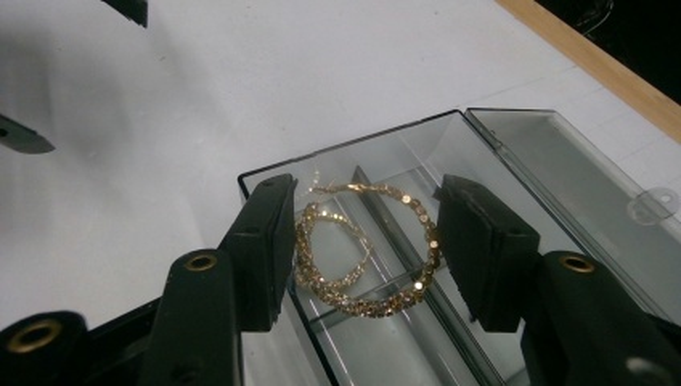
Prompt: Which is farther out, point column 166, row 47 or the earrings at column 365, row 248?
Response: point column 166, row 47

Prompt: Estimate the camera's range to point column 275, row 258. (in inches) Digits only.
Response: 3.1

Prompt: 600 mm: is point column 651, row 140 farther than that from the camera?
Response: No

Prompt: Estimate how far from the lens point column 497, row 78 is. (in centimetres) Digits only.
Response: 28.6

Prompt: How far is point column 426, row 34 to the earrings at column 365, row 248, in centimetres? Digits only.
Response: 21.9

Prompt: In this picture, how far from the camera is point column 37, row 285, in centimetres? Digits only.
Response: 14.9

